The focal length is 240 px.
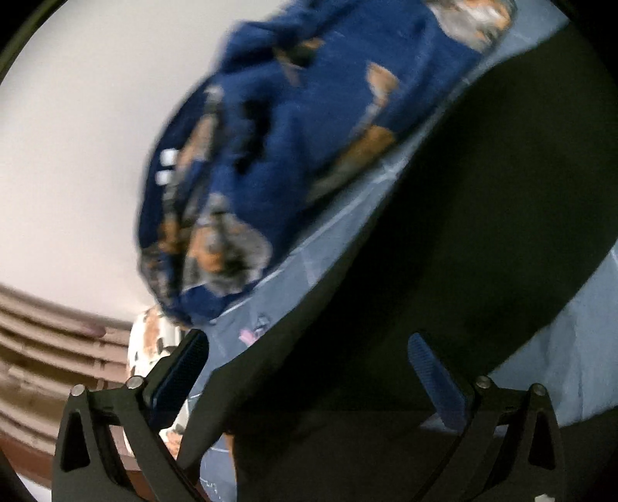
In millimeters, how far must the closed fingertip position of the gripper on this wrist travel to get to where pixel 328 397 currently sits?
101

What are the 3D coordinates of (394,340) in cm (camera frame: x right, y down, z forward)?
(6.3, 5.7, 15.8)

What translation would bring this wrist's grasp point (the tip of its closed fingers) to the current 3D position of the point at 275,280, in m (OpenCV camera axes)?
(-0.042, -0.013, 0.169)

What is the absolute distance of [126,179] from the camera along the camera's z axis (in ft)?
1.162

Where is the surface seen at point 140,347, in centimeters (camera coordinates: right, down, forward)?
(-60.3, 30.6, 66.2)

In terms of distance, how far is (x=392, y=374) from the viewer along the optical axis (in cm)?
15.2

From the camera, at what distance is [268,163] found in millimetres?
190

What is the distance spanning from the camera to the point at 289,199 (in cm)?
21.8

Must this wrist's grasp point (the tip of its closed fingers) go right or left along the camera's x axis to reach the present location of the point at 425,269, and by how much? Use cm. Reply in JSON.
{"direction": "right", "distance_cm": 8.1}

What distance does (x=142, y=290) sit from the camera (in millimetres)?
675

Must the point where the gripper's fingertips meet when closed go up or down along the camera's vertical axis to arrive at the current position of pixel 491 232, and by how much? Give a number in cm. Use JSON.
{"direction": "up", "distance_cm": 5.6}

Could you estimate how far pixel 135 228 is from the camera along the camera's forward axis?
463mm

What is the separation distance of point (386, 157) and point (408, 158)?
0.023 m

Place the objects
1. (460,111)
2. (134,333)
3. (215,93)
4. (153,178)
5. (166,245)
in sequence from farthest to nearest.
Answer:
(134,333)
(166,245)
(153,178)
(215,93)
(460,111)

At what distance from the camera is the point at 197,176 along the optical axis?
10.26 inches

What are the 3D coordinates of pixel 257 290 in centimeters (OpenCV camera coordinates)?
(-7.0, 3.9, 32.6)

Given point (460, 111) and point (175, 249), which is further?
point (175, 249)

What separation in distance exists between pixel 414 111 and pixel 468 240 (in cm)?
11.9

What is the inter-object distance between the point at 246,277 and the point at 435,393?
0.276 meters

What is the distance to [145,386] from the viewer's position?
62 millimetres

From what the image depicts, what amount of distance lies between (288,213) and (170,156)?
0.181 m

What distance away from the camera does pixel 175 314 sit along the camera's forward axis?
0.413 m

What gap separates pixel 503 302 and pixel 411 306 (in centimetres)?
6.7

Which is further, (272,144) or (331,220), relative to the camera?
(331,220)

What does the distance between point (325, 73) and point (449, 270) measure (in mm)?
176

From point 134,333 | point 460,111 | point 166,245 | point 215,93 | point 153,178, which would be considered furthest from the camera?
point 134,333

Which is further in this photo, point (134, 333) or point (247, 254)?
point (134, 333)
